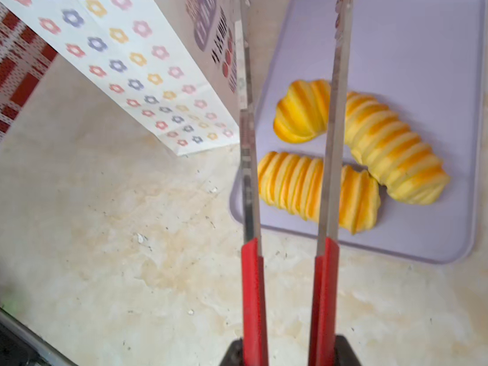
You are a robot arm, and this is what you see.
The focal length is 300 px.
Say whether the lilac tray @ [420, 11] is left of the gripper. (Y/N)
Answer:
N.
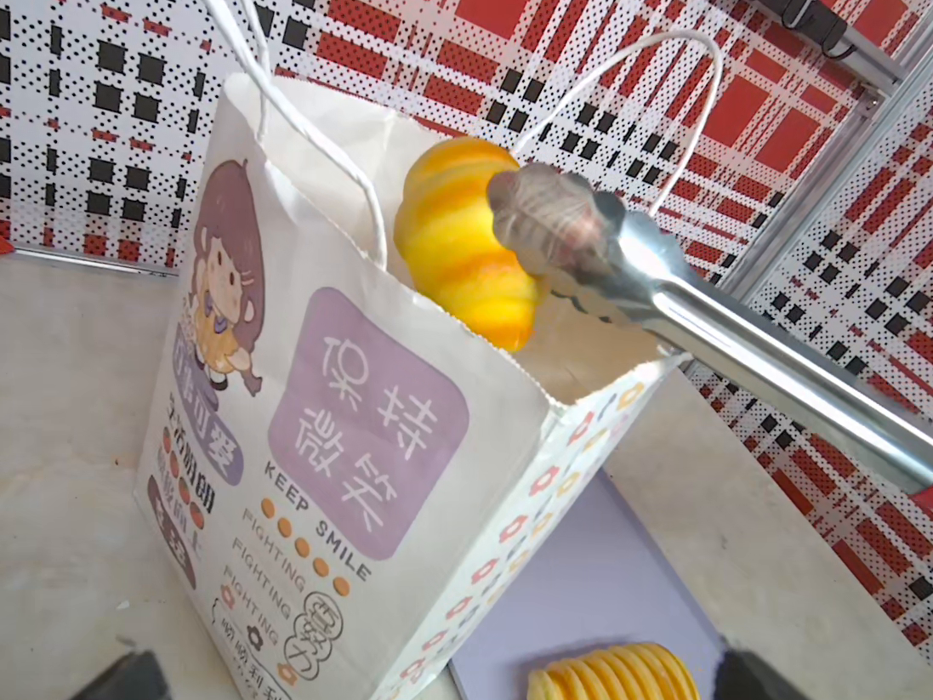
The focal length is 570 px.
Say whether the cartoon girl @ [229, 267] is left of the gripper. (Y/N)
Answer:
Y.
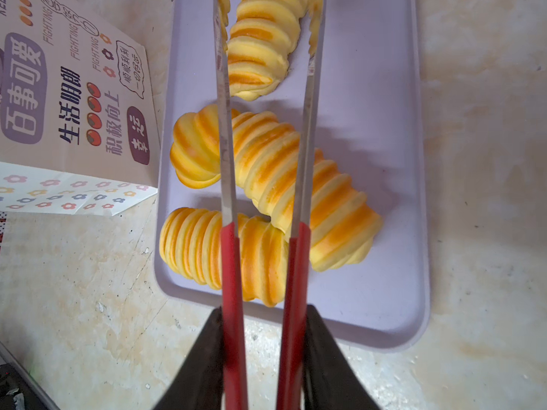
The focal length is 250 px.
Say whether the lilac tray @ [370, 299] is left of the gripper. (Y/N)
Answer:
N.
